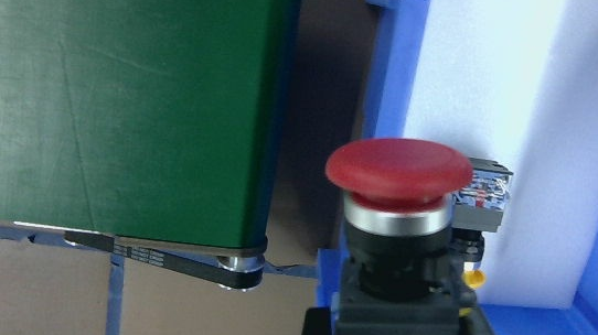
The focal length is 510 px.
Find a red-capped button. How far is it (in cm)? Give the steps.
Pixel: (393, 171)
Edge pixels: (326, 173), (471, 173)
Span in the image = 471 - 326 = 145 px
True span ≈ 4.1 cm
Distance from the camera = focal length * true span / span in the image = 510 * 4.1 / 145 = 14.4 cm
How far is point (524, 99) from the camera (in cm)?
32.5
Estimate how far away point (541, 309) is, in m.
0.374
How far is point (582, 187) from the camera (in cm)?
34.7
